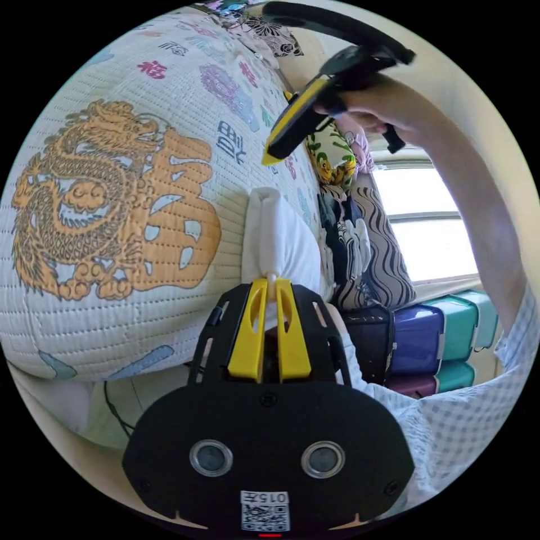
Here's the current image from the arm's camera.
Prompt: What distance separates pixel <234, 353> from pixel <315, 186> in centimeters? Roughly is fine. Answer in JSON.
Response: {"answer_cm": 108}

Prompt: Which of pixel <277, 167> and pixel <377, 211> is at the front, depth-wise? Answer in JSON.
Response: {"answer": "pixel <277, 167>"}

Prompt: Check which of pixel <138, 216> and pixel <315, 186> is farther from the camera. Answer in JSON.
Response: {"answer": "pixel <315, 186>"}

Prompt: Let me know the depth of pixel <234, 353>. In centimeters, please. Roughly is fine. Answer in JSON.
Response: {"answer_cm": 7}

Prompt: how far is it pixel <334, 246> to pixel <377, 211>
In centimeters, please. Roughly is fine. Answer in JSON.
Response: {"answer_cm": 81}

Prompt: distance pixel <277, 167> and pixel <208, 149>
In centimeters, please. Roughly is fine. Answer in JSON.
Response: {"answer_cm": 23}

